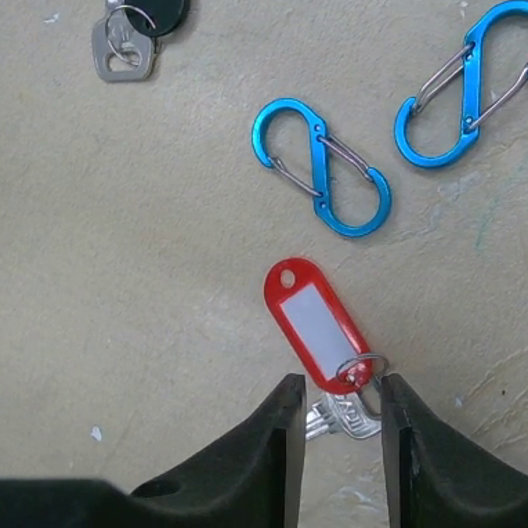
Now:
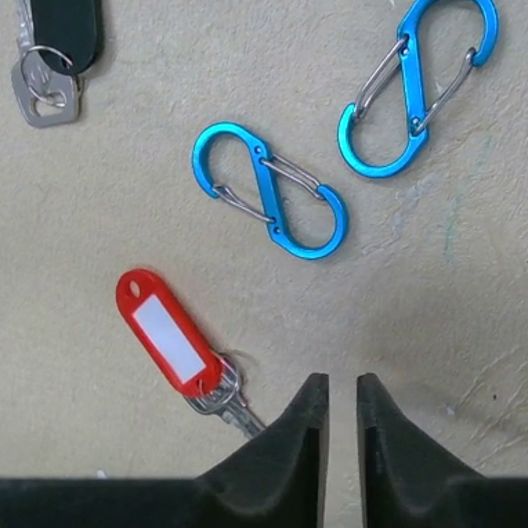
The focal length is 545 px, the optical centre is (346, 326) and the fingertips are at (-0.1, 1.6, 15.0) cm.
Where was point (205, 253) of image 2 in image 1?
[246, 220]
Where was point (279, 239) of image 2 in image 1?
[322, 215]
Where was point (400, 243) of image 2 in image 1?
[435, 234]
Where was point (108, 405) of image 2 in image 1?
[118, 360]
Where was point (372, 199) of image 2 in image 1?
[416, 189]
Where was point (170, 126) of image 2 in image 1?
[236, 97]
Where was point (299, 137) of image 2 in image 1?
[356, 123]
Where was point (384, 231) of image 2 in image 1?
[422, 220]
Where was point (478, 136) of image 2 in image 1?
[523, 143]
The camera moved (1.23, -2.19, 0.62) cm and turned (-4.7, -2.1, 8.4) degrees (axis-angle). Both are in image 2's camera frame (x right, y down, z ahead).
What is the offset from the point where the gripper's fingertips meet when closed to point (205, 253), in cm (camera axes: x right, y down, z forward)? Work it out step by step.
In image 1: (246, 220)
Lens distortion: small
Without the rotation = (246, 220) rotated by (4.7, 2.1, -8.4) degrees = (247, 188)
Disparity in y = 188 - 253 = -65 px
Pixels from centre = 188 - 326 = -138 px
Depth = (focal length * move down - pixels from centre * move ahead) / disparity = (545 * (-2.19) - (-138) * 0.62) / (-65) = (-1193.55 - (-85.56)) / (-65) = -1107.99 / (-65) = 17.0 cm
Right of the camera = (x - centre x) * depth / focal length = (205 - 346) * 17.0 / 545 = -4.4 cm
Down from the camera = (y - centre y) * depth / focal length = (253 - 326) * 17.0 / 545 = -2.3 cm
From the fingertips = (right, down, depth) - fingertips = (-4.4, -2.3, 17.0) - (-0.1, 1.6, 15.0) = (-4.3, -3.9, 2.0) cm
Between the fingers? no
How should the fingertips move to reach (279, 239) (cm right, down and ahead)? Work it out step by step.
In image 1: (322, 215)
Lens distortion: small
Without the rotation = (322, 215) rotated by (4.7, 2.1, -8.4) degrees = (322, 171)
Disparity in y = 171 - 239 = -68 px
Pixels from centre = 171 - 326 = -155 px
Depth = (focal length * move down - pixels from centre * move ahead) / disparity = (545 * (-2.19) - (-155) * 0.62) / (-68) = (-1193.55 - (-96.1)) / (-68) = -1097.45 / (-68) = 16.1 cm
Right of the camera = (x - centre x) * depth / focal length = (279 - 346) * 16.1 / 545 = -2.0 cm
Down from the camera = (y - centre y) * depth / focal length = (239 - 326) * 16.1 / 545 = -2.6 cm
From the fingertips = (right, down, depth) - fingertips = (-2.0, -2.6, 16.1) - (-0.1, 1.6, 15.0) = (-1.9, -4.2, 1.1) cm
Between the fingers? no
